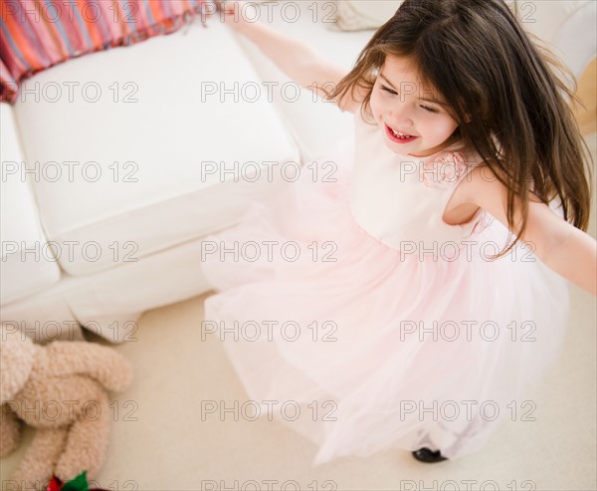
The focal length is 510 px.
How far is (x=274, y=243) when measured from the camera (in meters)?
1.06

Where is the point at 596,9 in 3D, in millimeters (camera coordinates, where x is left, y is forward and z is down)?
(-625, 1060, -495)

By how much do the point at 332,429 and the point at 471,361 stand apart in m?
0.28

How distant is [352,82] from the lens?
824 millimetres

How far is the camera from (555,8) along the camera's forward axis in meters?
1.08

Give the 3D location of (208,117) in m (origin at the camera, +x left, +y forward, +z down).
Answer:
(0.21, 1.15, -0.29)

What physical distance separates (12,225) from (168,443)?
0.61 m

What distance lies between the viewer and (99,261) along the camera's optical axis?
113 centimetres

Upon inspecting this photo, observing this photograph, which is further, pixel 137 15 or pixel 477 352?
pixel 137 15

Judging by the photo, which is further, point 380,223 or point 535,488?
point 535,488

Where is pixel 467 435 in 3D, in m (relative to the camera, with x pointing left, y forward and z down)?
(-0.35, 1.06, 0.40)

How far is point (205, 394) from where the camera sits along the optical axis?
127 cm

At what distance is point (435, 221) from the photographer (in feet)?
2.62

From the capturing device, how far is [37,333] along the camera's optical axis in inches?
48.3

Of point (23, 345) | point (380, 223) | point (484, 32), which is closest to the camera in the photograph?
point (484, 32)

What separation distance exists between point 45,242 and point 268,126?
0.54m

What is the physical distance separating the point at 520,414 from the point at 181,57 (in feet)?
3.93

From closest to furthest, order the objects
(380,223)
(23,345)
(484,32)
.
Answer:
(484,32), (380,223), (23,345)

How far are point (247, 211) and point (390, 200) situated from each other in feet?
1.39

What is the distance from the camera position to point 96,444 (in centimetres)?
114

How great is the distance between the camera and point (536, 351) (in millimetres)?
944

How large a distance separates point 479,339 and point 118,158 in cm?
82

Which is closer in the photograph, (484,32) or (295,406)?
(484,32)
